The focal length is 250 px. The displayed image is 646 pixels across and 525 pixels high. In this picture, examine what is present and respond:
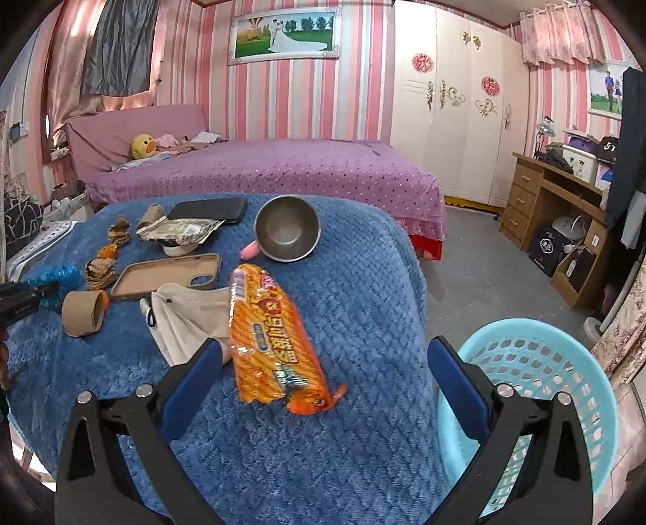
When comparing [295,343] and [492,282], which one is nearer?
[295,343]

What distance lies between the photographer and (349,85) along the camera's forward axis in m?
2.29

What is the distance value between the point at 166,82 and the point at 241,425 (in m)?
3.09

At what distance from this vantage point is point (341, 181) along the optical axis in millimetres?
970

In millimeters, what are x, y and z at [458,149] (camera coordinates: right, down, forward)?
(1338, -1149, 2015)

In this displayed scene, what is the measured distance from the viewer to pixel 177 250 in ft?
1.01

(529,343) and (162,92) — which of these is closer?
(529,343)

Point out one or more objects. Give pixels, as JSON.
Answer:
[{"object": "basket", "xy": [573, 364]}]

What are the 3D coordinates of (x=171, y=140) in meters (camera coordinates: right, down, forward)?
(-1.473, -1.207, 1.849)

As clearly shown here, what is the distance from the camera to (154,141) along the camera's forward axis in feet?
5.25

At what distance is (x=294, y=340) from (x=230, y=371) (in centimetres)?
5.8

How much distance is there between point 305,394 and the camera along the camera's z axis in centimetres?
14.7

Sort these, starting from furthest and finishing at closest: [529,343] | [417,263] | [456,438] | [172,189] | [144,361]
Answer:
[172,189] > [417,263] > [529,343] > [144,361] > [456,438]

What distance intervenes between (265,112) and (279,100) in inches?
8.82

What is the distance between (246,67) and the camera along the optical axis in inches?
86.06

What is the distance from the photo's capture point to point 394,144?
2.08 m

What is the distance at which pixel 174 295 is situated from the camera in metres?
0.18

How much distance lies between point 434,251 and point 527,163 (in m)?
1.41
